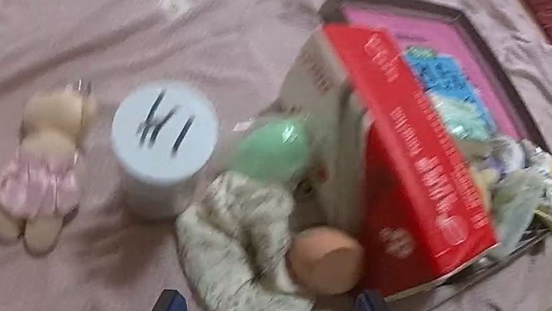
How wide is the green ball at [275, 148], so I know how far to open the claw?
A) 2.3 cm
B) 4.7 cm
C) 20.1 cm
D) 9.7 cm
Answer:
B
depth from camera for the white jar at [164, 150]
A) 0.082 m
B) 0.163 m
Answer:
B
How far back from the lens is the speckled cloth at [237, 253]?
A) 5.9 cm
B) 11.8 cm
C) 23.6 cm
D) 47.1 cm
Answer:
C
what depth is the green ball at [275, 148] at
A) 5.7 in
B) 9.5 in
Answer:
B
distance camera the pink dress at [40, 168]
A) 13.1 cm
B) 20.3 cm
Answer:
B
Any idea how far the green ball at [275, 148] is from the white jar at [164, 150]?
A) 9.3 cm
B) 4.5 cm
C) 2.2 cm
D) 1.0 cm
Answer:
A
